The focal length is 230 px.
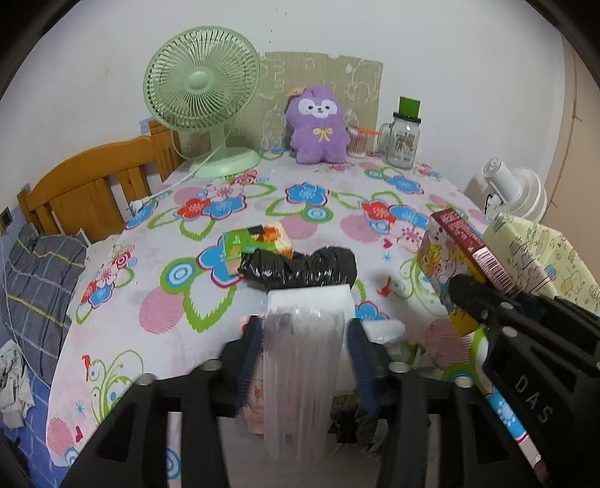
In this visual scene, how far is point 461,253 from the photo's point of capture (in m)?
0.111

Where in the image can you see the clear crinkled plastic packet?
(302, 379)

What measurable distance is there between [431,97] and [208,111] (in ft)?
2.050

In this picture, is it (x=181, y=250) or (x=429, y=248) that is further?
(x=181, y=250)

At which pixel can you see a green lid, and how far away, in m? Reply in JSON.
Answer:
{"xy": [409, 107], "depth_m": 0.410}

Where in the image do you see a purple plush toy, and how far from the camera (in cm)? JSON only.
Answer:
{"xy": [317, 126], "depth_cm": 44.8}

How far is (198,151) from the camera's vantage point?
1.832 ft

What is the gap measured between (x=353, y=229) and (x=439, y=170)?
613 millimetres

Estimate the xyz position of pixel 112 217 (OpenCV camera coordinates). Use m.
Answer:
(-0.673, -0.158, 0.601)

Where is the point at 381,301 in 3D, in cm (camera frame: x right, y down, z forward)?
(8.0, 3.9, 22.1)

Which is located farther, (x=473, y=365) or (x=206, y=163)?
(x=206, y=163)

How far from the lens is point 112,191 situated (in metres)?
0.558

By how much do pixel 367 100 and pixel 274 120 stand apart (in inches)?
10.42

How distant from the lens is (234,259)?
8.89 inches

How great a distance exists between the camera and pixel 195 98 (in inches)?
11.36

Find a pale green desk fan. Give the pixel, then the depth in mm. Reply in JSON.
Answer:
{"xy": [203, 94], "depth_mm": 288}

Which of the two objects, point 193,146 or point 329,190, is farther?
point 193,146

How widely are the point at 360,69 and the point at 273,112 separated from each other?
27.0cm

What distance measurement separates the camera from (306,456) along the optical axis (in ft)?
0.374

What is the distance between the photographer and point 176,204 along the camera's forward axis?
355 mm

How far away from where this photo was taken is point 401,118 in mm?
429
